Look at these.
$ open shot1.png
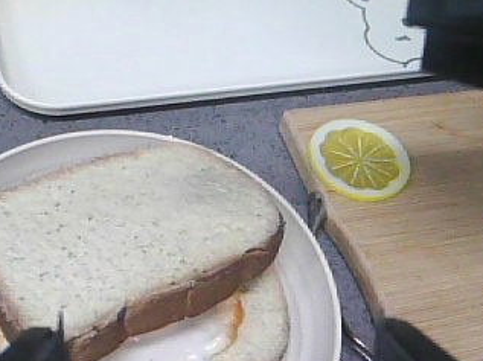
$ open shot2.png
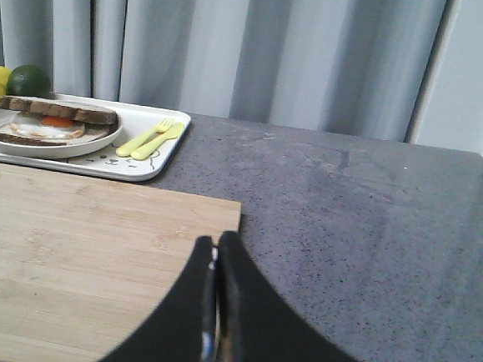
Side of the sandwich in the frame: left.
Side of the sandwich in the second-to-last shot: left.
